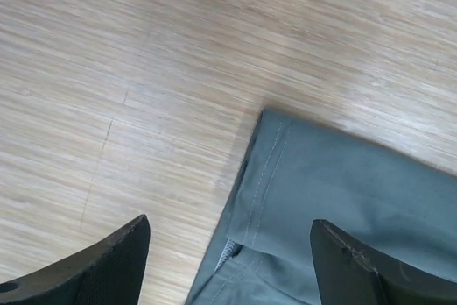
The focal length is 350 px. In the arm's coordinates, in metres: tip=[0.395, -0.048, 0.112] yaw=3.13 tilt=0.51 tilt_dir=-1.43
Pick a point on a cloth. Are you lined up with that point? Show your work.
Cloth: at (453, 229)
Where the gripper would land: (245, 163)
Offset right in the picture ≈ 0.151 m
Offset up in the picture ≈ -0.049 m
Picture right, in the arm's axes = (cos(yaw), sin(yaw)) = (cos(3.13), sin(3.13)) = (-1.000, 0.012)
Picture up, in the arm's axes = (-sin(yaw), cos(yaw)) = (-0.012, -1.000)
Move = offset right × picture right + offset up × picture up = 0.151 × (-1.000, 0.012) + (-0.049) × (-0.012, -1.000) = (-0.150, 0.051) m
Goal = tip + move = (0.395, -0.048) + (-0.150, 0.051) = (0.245, 0.003) m
Length of the move = √((-0.150)² + 0.051²) = 0.158 m
Lined up (within 0.02 m)? 0.158 ≥ 0.02, so no
